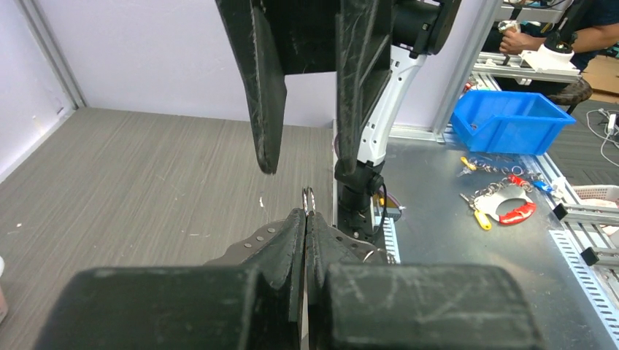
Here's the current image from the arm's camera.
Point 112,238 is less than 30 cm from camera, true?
No.
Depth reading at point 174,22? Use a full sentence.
The depth of point 174,22 is 73.0 cm.
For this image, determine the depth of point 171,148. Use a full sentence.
In camera coordinates, point 171,148 has a depth of 77.9 cm.
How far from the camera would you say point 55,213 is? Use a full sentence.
From the viewpoint of this photo, point 55,213 is 62.0 cm away.
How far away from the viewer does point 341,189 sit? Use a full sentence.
Point 341,189 is at a depth of 65.2 cm.
